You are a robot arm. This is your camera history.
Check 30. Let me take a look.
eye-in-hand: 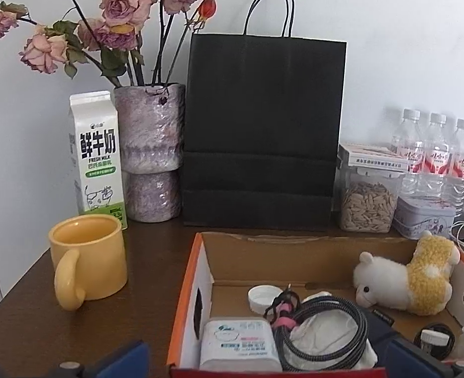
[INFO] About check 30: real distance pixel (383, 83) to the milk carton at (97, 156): 534mm
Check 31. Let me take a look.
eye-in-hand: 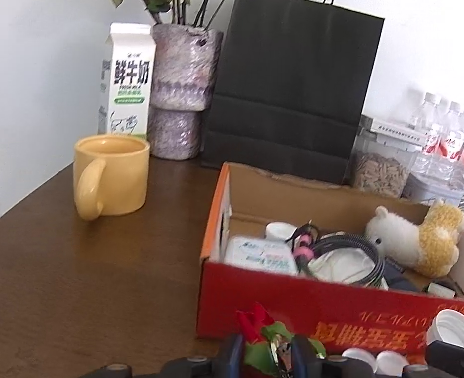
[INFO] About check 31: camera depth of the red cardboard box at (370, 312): 243mm
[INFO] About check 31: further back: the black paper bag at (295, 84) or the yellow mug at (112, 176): the black paper bag
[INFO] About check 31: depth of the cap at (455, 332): 194mm
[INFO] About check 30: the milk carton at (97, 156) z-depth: 561mm
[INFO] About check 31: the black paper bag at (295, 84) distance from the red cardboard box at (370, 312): 447mm
